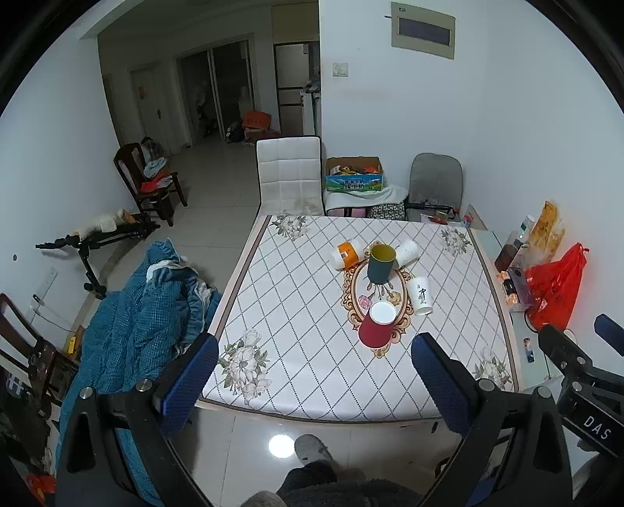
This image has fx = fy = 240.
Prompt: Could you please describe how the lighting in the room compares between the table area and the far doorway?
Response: The table area is brightly lit, while the far doorway is dimmer.

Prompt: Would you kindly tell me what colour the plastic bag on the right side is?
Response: The plastic bag is red.

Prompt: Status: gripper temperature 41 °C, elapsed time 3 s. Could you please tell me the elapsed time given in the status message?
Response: 3 s

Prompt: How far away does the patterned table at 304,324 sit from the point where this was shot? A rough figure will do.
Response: 644 millimeters

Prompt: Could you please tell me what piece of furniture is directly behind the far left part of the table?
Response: A white chair

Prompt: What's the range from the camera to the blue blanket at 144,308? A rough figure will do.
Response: 922 millimeters

